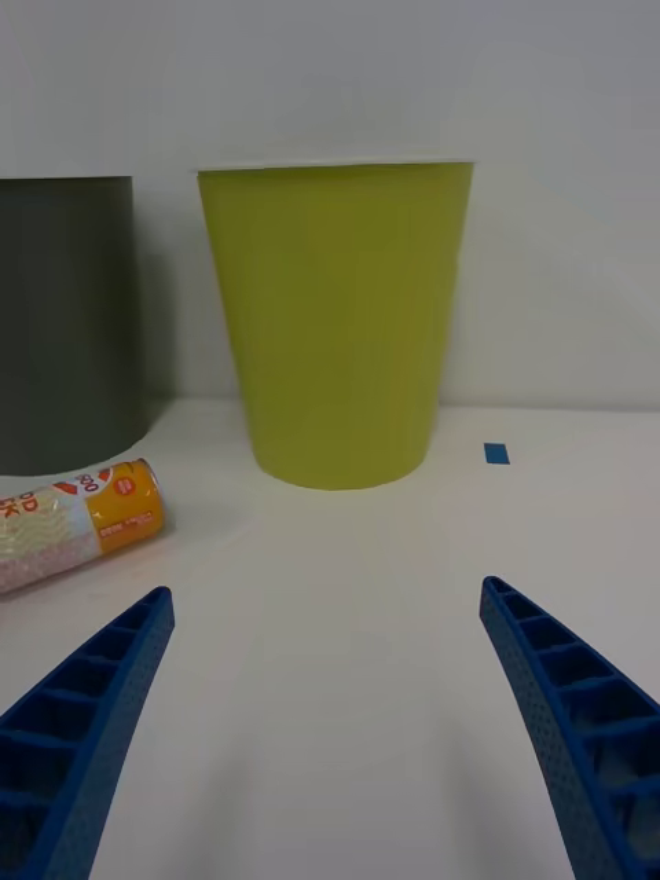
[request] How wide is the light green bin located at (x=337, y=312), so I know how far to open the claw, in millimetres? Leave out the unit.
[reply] 162
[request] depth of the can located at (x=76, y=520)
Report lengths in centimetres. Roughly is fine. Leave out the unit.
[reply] 33
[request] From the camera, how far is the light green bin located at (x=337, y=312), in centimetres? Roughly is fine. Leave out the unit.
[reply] 35
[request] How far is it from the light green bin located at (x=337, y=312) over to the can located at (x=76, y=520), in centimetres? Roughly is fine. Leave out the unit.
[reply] 21
